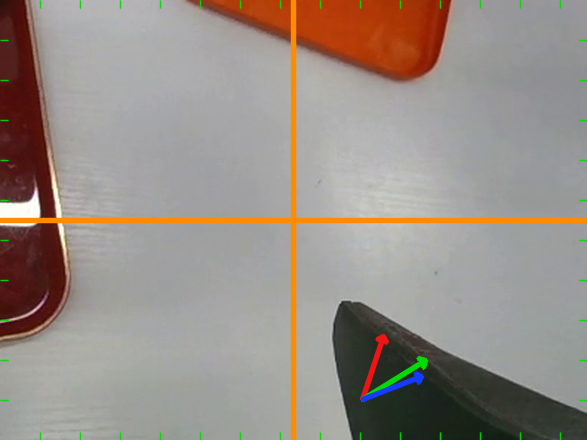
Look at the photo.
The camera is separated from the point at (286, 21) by 40.4 centimetres.
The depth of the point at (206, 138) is 37.5 centimetres.
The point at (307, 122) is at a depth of 40.5 centimetres.
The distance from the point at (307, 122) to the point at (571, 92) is 21.2 centimetres.
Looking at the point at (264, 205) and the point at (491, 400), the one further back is the point at (264, 205).
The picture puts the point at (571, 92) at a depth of 50.1 centimetres.
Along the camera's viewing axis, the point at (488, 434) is 8.0 centimetres out.
